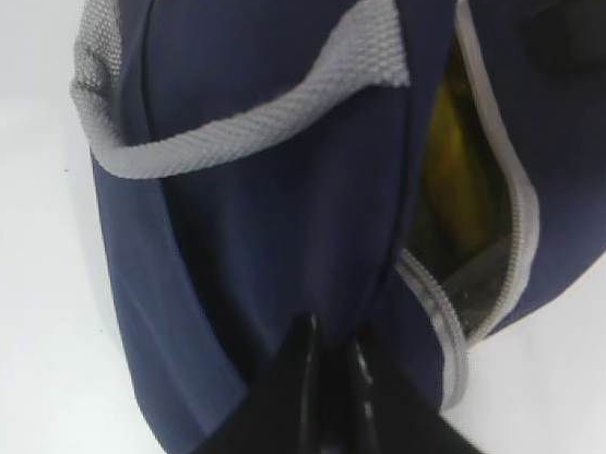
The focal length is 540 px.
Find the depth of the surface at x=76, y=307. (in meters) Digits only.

0.309

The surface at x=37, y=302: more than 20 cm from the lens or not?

Yep

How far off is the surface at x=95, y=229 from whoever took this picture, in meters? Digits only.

0.313

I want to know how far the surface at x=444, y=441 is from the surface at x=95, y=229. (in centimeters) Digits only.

27.9

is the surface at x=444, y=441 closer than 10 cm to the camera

Yep

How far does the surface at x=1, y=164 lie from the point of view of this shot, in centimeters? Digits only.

31.0

